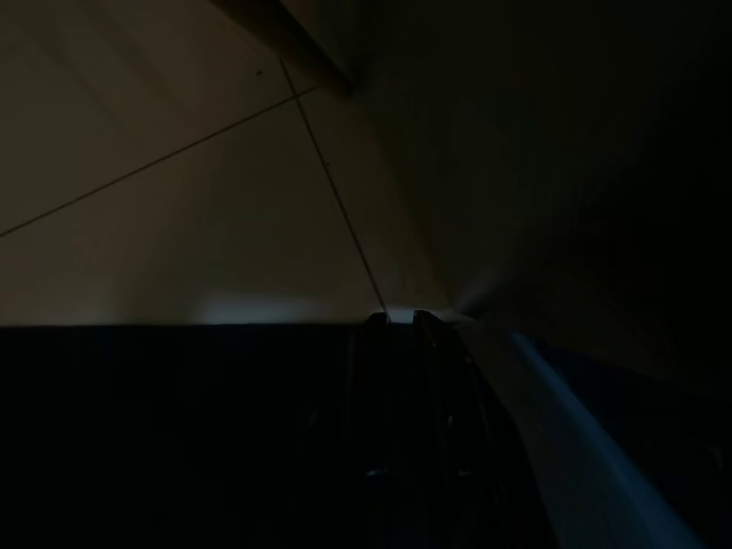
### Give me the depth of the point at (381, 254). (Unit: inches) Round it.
roughly 22 inches

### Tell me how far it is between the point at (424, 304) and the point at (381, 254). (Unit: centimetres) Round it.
roughly 8 centimetres

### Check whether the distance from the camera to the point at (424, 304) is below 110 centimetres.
yes

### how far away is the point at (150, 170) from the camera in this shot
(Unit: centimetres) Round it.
roughly 59 centimetres

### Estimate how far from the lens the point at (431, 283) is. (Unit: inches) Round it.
roughly 22 inches

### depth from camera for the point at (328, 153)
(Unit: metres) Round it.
roughly 0.56 metres

